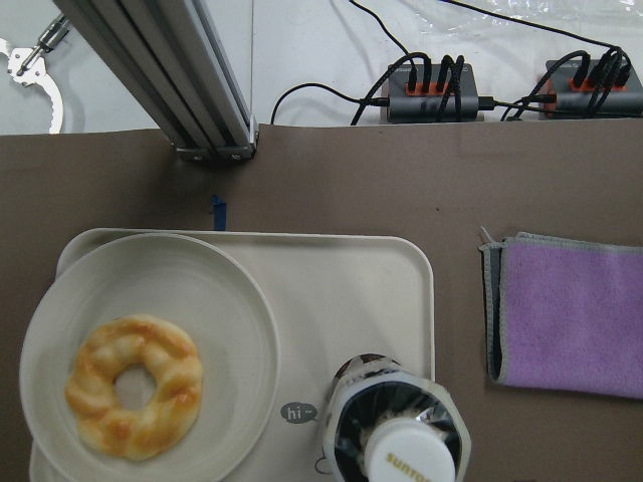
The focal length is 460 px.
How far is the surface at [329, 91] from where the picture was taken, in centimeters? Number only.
53.1

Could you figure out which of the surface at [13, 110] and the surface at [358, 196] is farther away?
surface at [13, 110]

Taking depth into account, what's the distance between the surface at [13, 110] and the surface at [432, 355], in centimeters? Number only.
53.9

